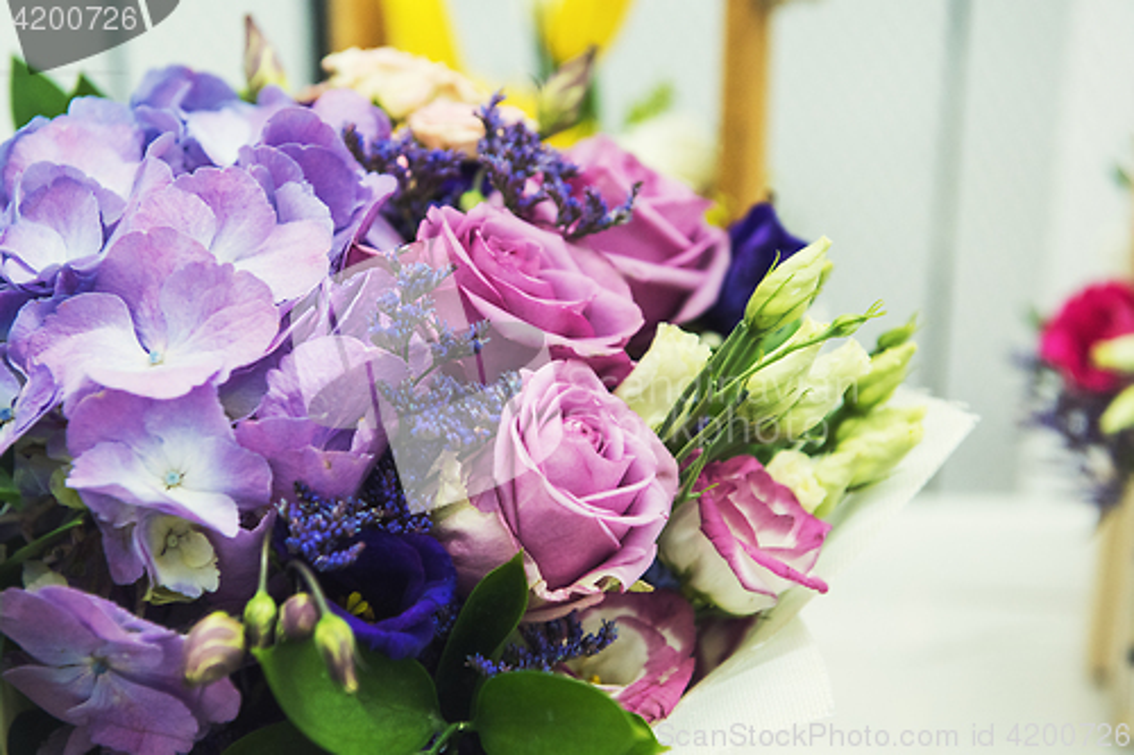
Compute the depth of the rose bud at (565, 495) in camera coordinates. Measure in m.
0.240 meters

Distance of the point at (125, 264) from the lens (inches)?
9.3 inches

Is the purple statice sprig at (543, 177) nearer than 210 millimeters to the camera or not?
no

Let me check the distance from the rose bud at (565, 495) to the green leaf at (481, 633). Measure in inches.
1.7 inches

